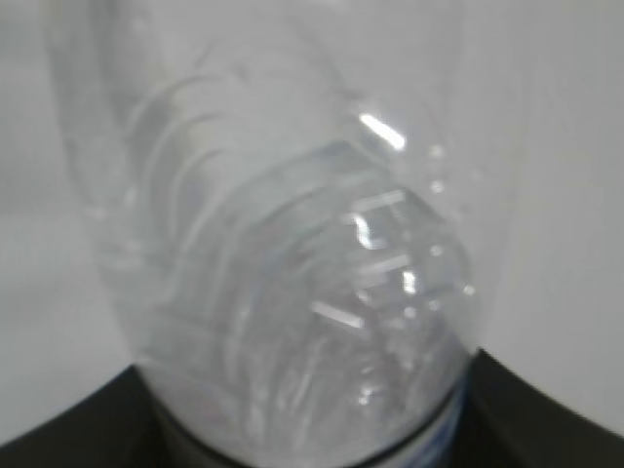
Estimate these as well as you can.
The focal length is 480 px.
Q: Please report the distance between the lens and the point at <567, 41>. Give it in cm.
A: 37.5 cm
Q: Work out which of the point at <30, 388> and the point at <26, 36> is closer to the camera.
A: the point at <30, 388>
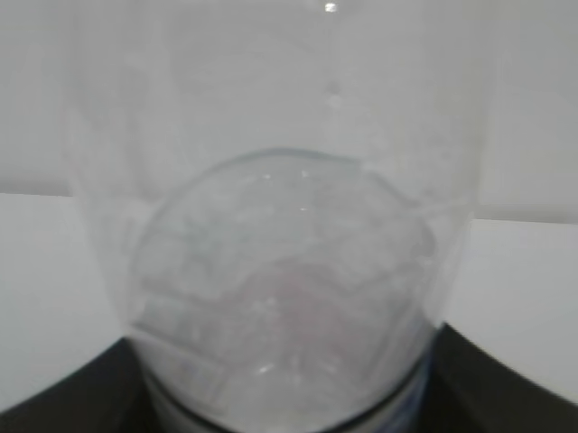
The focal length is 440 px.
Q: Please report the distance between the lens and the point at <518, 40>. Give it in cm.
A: 29.4 cm
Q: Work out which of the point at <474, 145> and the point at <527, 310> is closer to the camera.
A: the point at <527, 310>
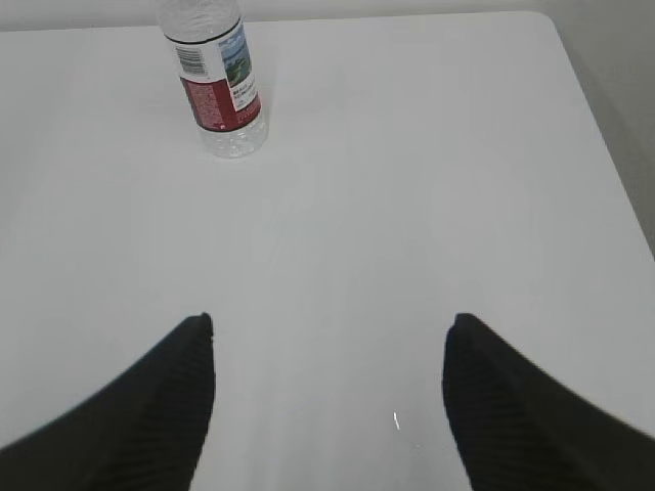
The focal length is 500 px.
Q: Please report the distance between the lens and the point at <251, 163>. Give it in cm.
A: 47.5 cm
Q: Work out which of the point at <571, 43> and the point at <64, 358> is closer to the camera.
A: the point at <64, 358>
